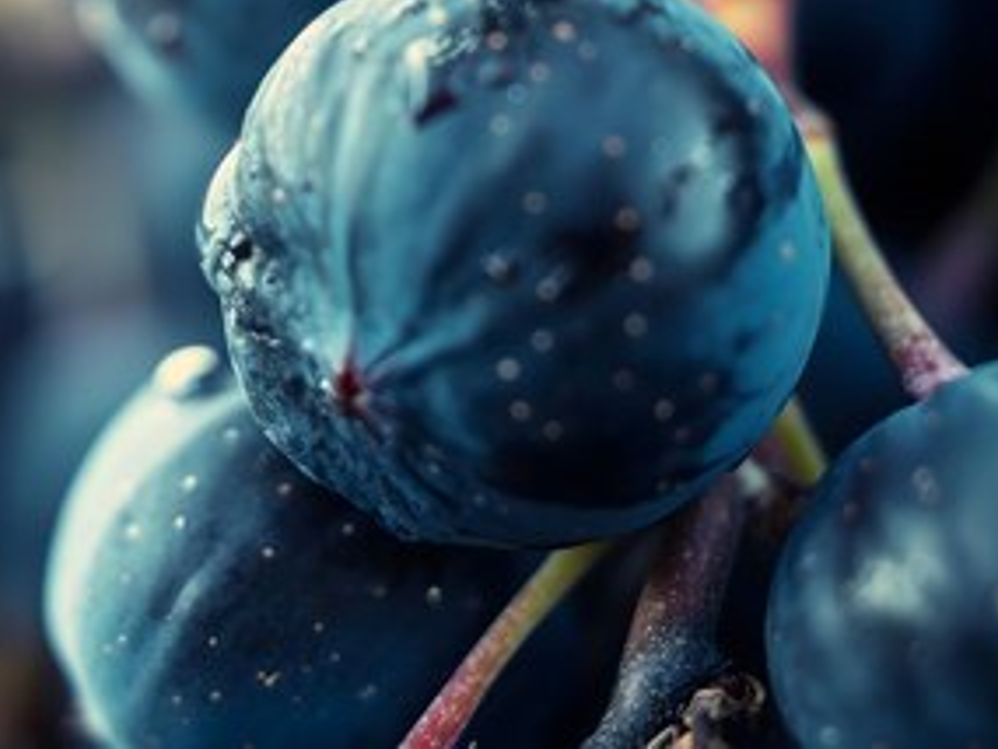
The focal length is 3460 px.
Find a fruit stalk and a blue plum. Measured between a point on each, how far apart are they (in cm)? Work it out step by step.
Fruit stalk: at (877, 278), depth ≈ 11.3 cm
Blue plum: at (520, 253), depth ≈ 10.1 cm
Difference in the image plane ≈ 1.2 cm
Depth difference = 11.3 − 10.1 = 1.2 cm
Total distance = √(difference in the image plane² + depth difference²) = √(1.2² + 1.2²) = 1.7 cm
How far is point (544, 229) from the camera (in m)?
0.10
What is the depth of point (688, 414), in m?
0.10
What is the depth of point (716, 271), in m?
0.10
